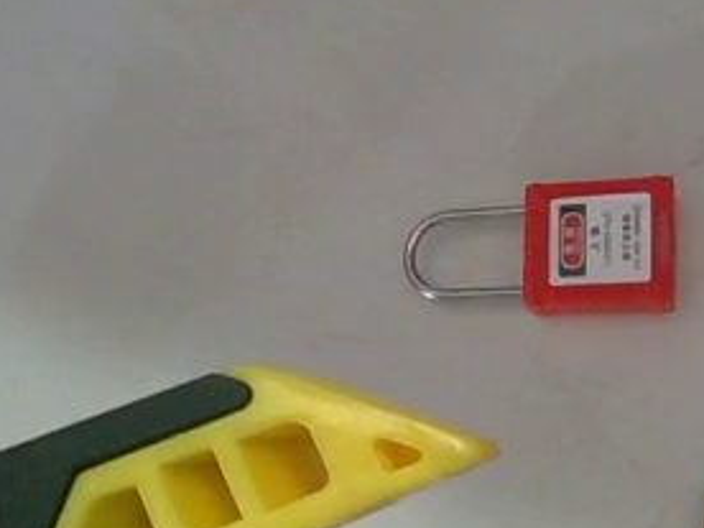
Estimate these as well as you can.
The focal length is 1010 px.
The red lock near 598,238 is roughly 4.0 cm across.
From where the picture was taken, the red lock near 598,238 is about 30.2 cm away.
